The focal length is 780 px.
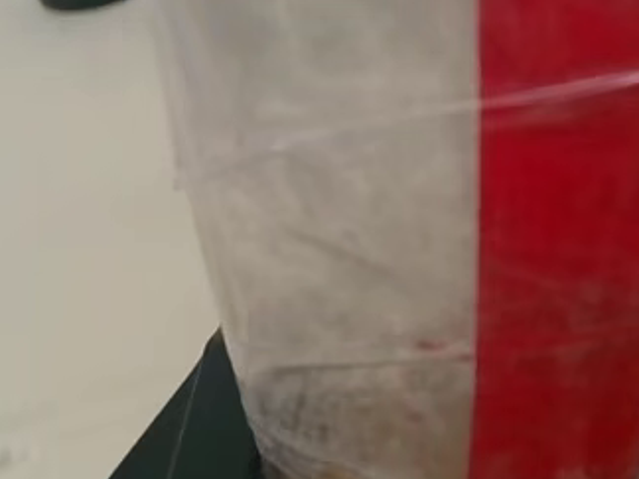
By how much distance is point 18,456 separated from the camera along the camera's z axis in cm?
20.8

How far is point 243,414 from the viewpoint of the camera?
0.207ft

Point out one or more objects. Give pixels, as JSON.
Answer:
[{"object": "bottle", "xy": [533, 162]}]

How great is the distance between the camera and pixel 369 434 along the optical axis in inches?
2.42

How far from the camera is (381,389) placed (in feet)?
0.202

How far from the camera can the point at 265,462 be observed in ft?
0.208

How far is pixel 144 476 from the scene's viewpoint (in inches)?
2.48

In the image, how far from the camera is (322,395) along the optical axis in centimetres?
6.3
